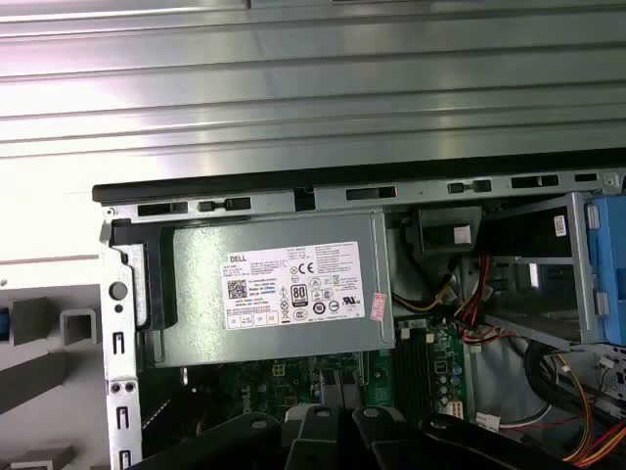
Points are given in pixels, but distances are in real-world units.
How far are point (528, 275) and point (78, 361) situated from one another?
43.2cm

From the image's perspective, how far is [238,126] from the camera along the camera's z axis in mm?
380

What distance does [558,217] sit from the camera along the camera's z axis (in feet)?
0.77

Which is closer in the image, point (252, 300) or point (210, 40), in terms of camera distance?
point (252, 300)

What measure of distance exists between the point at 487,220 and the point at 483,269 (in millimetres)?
42

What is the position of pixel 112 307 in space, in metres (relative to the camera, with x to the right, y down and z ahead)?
(-0.103, 0.035, 0.198)

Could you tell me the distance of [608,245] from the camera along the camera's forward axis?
210 millimetres

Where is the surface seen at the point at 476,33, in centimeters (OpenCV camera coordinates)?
(16.7, -21.0, 39.0)

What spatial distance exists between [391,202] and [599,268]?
124 mm

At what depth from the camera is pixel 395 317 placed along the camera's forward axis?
362mm

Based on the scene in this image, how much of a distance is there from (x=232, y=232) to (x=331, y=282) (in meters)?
0.06

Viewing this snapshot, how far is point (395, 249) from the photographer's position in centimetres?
36.8

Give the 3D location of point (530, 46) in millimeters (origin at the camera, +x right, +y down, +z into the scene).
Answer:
(223, -198, 391)

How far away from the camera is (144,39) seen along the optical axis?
14.99 inches

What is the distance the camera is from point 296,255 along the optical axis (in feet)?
0.71

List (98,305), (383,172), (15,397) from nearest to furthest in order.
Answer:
(383,172) → (15,397) → (98,305)

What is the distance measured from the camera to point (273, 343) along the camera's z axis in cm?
21.4

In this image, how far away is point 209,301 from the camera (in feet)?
0.70

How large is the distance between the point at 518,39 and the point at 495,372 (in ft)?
1.10

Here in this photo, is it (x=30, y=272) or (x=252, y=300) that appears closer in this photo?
(x=252, y=300)

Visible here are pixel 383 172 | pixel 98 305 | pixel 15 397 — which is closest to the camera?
pixel 383 172

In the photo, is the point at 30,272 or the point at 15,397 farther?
the point at 30,272

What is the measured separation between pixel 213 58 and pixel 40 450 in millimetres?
404
